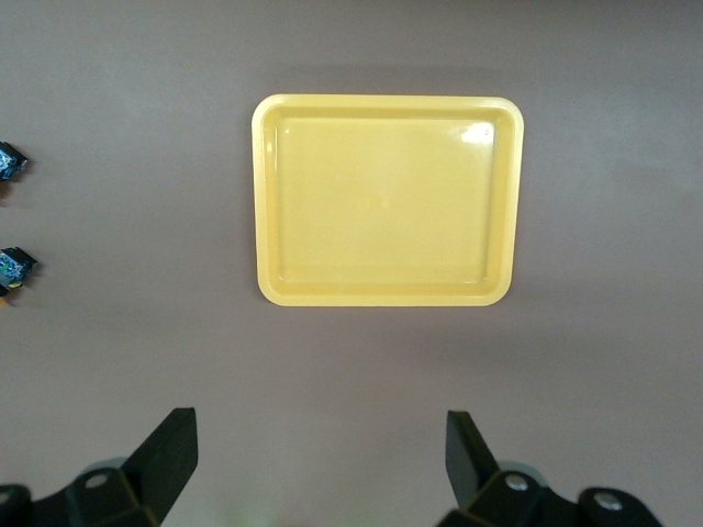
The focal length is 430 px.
The distance between the lens and the yellow tray seen at (386, 102) is 509 mm.
Along the camera's viewing axis, the point at (219, 122) is 534 mm out.
The point at (109, 323) appears at a camera distance of 584 mm.
Looking through the camera, the point at (48, 368) is about 596 mm away.
